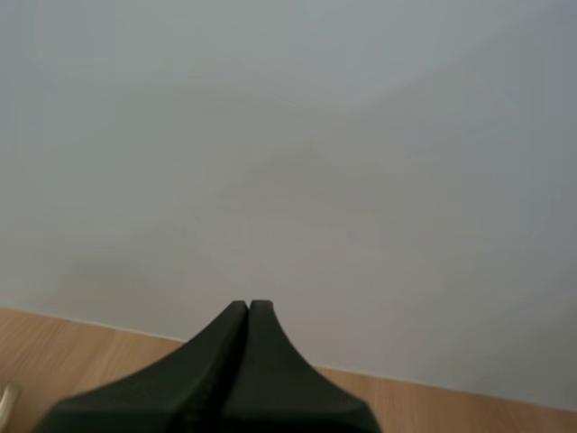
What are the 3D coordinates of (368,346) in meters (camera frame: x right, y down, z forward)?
(0.096, 0.156, 0.430)

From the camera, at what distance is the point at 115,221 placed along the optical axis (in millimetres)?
378

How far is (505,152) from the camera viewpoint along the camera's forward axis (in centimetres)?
28.8

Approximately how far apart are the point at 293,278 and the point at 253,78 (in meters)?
0.210

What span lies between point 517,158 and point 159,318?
0.437 m

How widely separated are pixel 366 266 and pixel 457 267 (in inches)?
3.58

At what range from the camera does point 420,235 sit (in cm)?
33.9

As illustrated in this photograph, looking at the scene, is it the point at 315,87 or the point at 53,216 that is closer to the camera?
the point at 315,87

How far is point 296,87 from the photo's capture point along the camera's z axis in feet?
0.923

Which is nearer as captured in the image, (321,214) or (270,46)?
(270,46)

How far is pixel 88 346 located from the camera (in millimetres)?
448

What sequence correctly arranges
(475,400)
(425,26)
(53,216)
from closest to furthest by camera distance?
(425,26), (53,216), (475,400)

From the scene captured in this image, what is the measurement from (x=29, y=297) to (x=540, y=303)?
0.627 m

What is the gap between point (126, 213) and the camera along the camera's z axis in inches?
14.56

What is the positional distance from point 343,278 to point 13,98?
0.360 metres

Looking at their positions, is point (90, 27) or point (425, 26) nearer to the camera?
point (425, 26)

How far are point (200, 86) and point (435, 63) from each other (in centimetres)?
18.7

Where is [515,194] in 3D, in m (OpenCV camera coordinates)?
(0.198, -0.023, 0.306)

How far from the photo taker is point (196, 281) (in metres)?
0.410

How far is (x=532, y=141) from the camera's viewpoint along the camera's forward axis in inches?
11.05

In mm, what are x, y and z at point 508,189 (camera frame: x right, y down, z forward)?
(191, -27, 304)

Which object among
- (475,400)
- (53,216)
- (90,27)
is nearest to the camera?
(90,27)

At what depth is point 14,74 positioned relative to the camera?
0.992 ft
